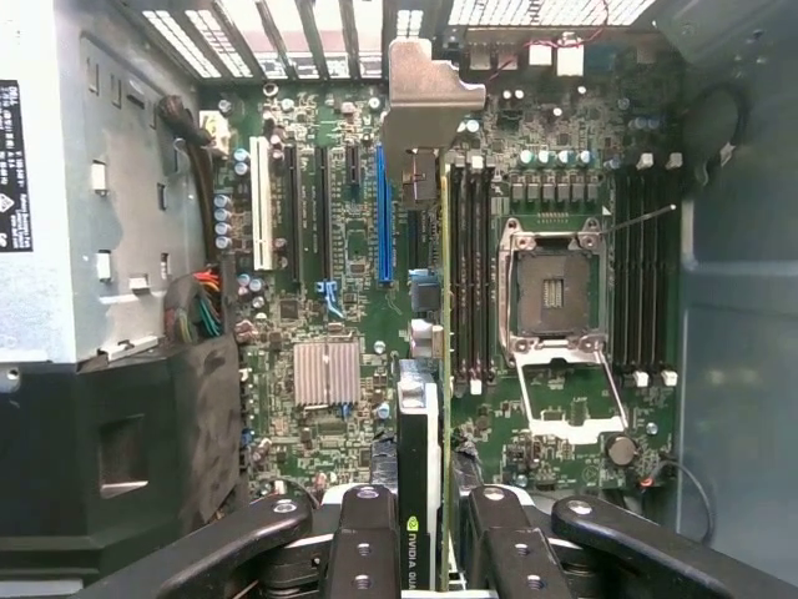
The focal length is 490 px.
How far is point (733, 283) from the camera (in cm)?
29.3
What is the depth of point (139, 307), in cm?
24.3
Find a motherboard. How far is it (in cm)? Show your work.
Location: (566, 159)
Edge pixels: (237, 305), (677, 262)
Apparent size = sqrt((677 - 237)**2 + (305 - 262)**2) = 442 px
Physical size ~ 30.7 cm
Distance from the camera = focal length * physical size / apparent size = 490 * 30.7 / 442 = 34.0 cm
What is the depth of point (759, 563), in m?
0.273
